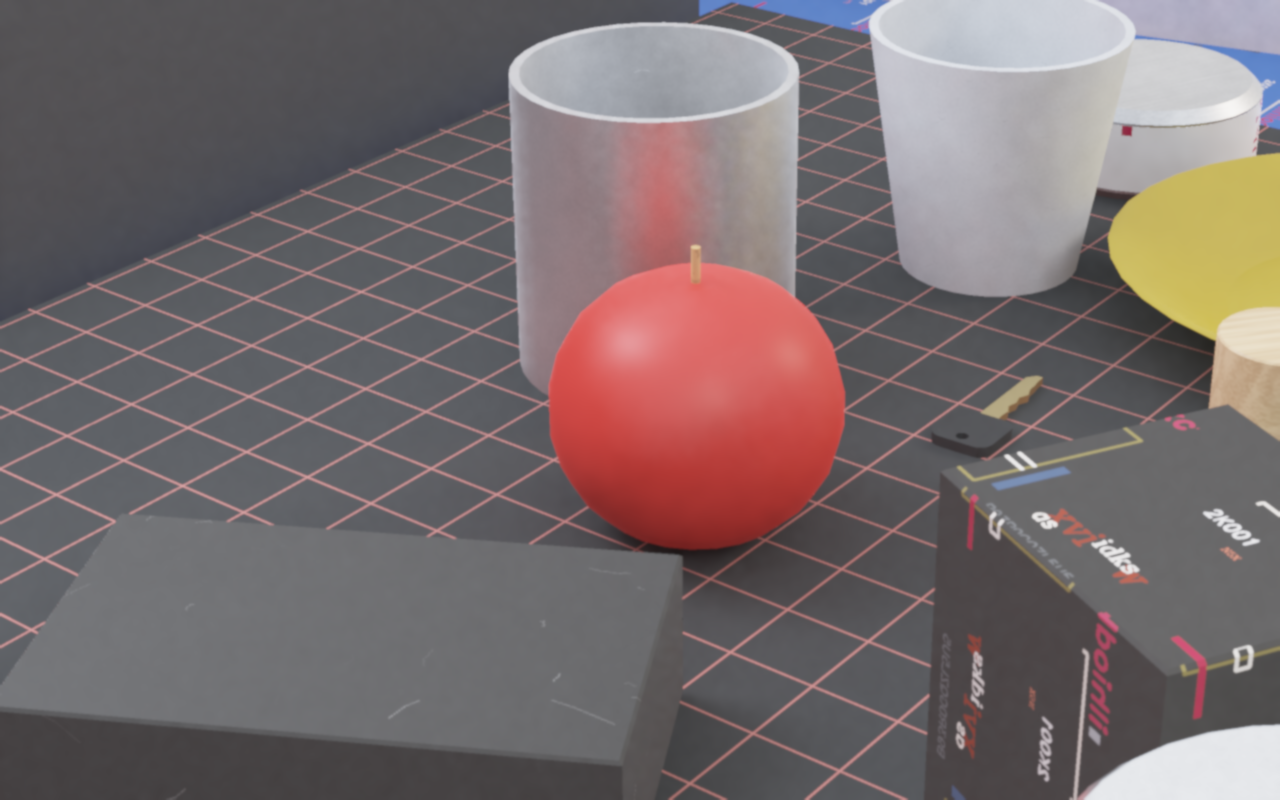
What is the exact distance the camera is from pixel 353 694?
1.784 ft

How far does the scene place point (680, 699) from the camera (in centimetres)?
61.0

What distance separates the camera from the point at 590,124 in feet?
2.311

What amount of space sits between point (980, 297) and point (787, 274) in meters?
0.096

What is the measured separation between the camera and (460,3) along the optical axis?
992 mm

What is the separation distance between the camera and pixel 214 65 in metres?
0.893

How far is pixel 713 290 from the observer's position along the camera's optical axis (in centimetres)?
65.0

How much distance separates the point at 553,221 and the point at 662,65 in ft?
0.271

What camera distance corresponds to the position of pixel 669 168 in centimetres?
70.7

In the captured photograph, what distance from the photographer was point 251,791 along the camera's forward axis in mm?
540

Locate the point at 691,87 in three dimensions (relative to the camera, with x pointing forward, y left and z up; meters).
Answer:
(0.782, -0.016, 0.100)

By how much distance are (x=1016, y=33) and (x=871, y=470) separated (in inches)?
8.16

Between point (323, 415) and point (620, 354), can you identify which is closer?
point (620, 354)

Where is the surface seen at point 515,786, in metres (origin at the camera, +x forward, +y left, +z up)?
(0.527, 0.027, -0.083)

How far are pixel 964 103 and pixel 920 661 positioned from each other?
8.85 inches

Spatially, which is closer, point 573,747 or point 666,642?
point 573,747

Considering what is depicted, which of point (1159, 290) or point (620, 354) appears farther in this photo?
point (1159, 290)

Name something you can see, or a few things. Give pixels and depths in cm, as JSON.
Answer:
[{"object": "key", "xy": [983, 425], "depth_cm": 73.1}, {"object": "mug", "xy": [646, 171], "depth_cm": 70.7}]
